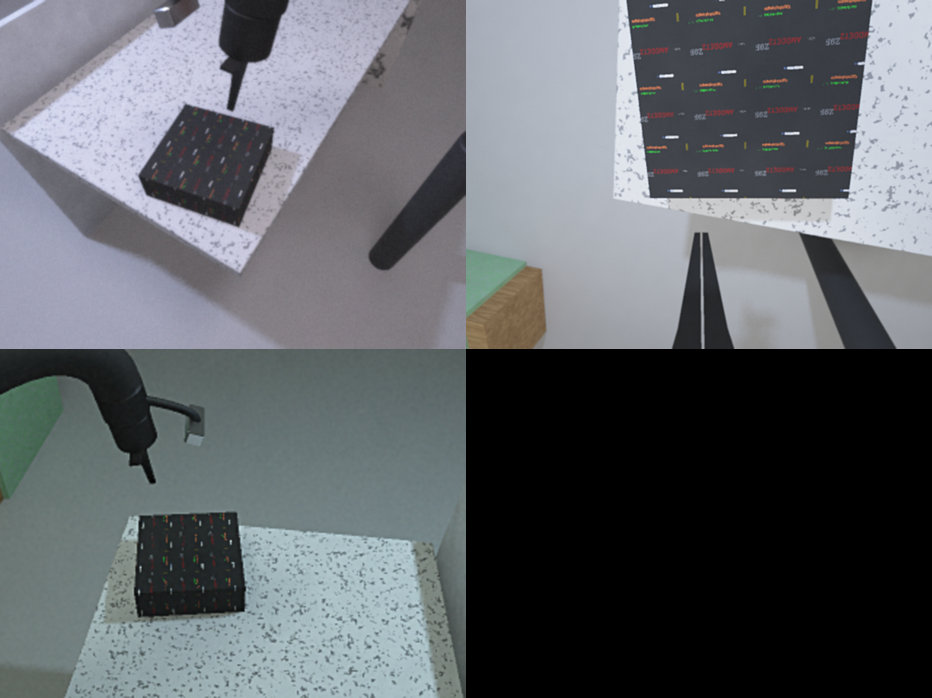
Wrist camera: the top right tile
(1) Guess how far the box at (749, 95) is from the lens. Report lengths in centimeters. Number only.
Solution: 24.8
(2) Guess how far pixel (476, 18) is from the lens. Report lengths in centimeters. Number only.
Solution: 93.4
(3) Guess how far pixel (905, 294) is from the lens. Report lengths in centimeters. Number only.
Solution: 104.4
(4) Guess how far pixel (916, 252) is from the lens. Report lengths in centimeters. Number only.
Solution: 34.8
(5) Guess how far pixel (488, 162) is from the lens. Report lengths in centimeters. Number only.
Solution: 110.9
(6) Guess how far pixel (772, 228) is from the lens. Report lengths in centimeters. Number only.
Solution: 103.3
